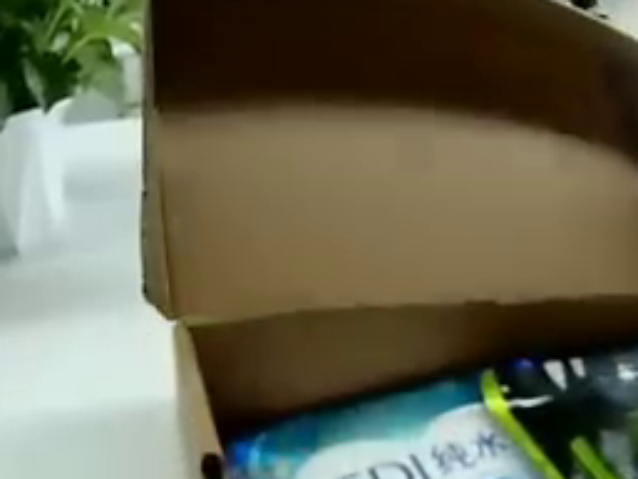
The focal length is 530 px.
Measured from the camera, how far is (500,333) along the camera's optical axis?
0.772 feet

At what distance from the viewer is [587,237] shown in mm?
258

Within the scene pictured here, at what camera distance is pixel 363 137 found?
22.5 centimetres

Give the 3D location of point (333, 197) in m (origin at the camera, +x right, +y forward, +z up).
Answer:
(0.006, 0.214, 0.017)

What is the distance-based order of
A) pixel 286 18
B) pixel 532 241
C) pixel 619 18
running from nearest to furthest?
pixel 286 18 → pixel 532 241 → pixel 619 18

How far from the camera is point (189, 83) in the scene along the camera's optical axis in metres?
0.206

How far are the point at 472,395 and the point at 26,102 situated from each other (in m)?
0.373

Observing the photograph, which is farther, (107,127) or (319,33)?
(107,127)

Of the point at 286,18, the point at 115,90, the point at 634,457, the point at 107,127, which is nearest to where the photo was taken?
the point at 634,457

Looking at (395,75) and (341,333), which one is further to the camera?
(395,75)

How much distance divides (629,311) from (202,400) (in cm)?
24.4

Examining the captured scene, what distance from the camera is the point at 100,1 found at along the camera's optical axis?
0.426 m

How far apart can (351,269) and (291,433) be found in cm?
7.2

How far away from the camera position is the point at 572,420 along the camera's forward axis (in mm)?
200

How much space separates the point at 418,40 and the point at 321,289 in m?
0.134

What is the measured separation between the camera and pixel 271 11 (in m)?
0.219

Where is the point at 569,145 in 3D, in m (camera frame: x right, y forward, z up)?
(0.138, 0.268, 0.060)

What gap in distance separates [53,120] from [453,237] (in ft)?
1.109

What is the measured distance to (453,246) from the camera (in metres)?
0.227

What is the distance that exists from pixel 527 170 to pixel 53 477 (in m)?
0.280

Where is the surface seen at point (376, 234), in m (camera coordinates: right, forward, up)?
(0.023, 0.216, 0.002)

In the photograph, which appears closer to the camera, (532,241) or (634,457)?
(634,457)

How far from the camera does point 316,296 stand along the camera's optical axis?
200mm
